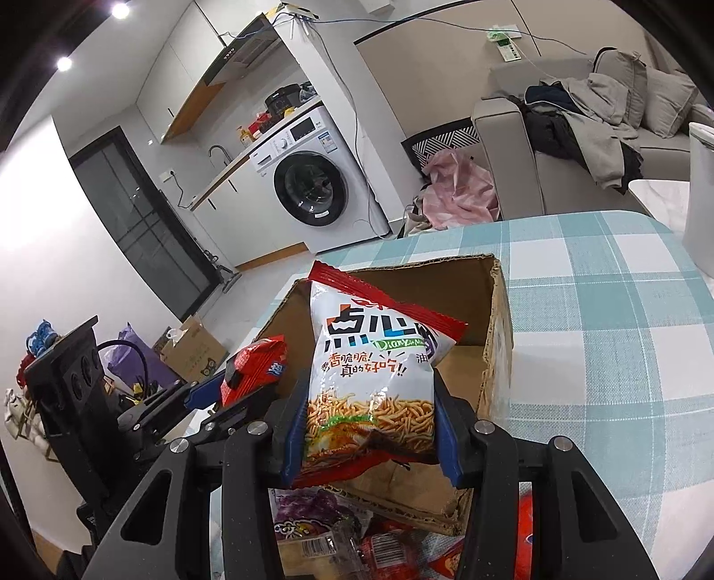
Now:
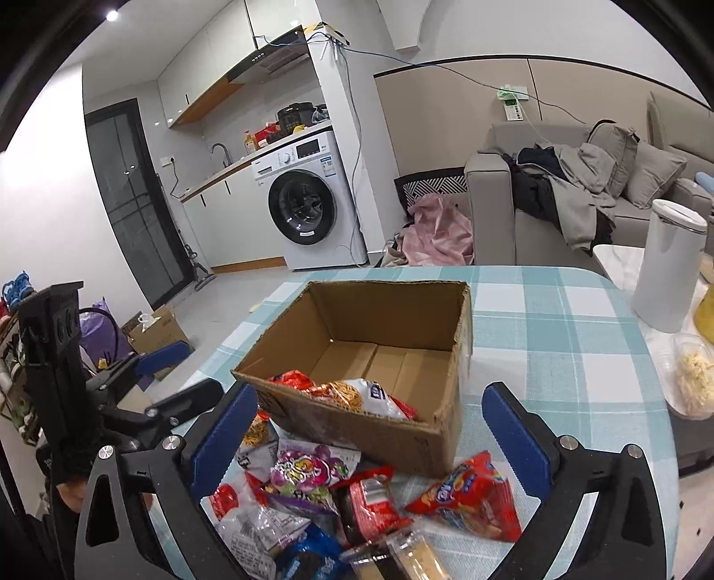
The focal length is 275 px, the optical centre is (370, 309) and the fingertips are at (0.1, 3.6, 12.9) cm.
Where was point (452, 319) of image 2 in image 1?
[482, 308]
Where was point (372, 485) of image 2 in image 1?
[386, 544]
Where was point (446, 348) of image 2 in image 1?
[479, 344]
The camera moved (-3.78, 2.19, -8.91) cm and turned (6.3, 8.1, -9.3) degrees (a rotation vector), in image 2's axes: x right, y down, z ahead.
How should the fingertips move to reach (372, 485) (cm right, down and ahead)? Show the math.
In image 1: (386, 544)
Lens distortion: too large to triangulate
Depth ≈ 21.4 cm
Right of the camera ≈ 0.3 cm
Down from the camera ≈ 16.1 cm
Offset = (right, down, depth) - fingertips = (0.3, 16.1, 21.4) - (0.1, 3.6, 12.9) = (0.2, 12.5, 8.5) cm
Would the fingertips close on that exact spot? no
